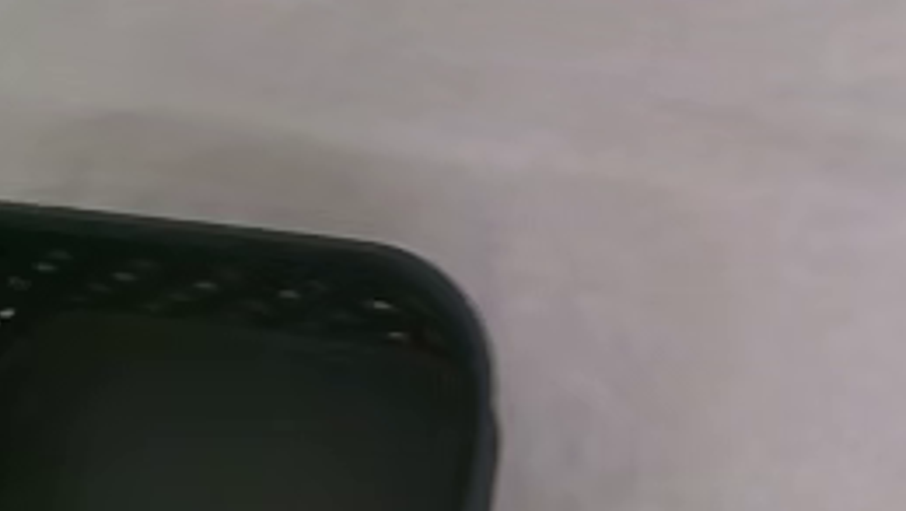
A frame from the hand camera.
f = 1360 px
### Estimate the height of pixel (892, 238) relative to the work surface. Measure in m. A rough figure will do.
0.00 m

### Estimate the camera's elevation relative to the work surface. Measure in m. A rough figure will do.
0.30 m

